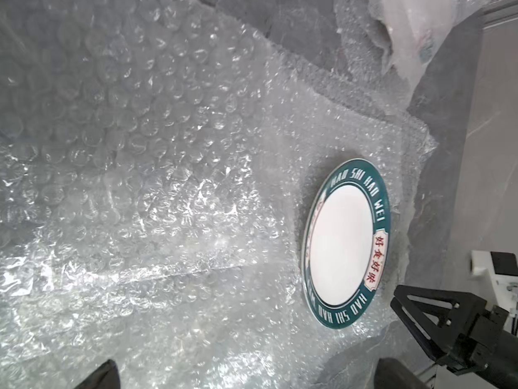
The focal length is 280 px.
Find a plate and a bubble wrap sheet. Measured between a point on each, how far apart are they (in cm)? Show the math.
Plate: pixel (344, 245), depth ≈ 32.7 cm
Bubble wrap sheet: pixel (97, 149), depth ≈ 15.6 cm
Offset across the image ≈ 20.5 cm
Depth offset = 32.7 − 15.6 = 17.1 cm
Distance = √(offset across the image² + depth offset²) = √(20.5² + 17.1²) = 26.7 cm
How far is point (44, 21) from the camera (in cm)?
13.6
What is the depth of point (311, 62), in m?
0.26
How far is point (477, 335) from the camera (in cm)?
28.0
